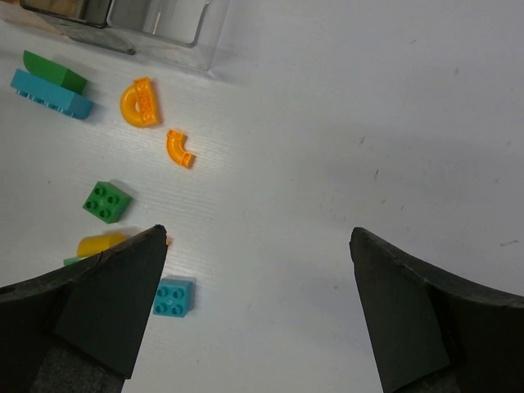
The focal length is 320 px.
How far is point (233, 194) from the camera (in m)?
0.332
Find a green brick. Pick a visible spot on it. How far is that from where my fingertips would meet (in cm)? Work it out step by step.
Where the fingertips would meet: pixel (256, 234), depth ≈ 14.9 cm
Green brick: pixel (108, 202), depth ≈ 31.4 cm
Forward = object depth - fingertip depth = 31.4 - 14.9 = 16.5 cm
Right of the fingertips ≈ -15.2 cm
Down from the fingertips ≈ -1.1 cm
Straight-line distance = √(forward² + right² + down²) = √(16.5² + (-15.2)² + (-1.1)²) = 22.5 cm
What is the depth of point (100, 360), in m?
0.093
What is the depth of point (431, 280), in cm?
8.4
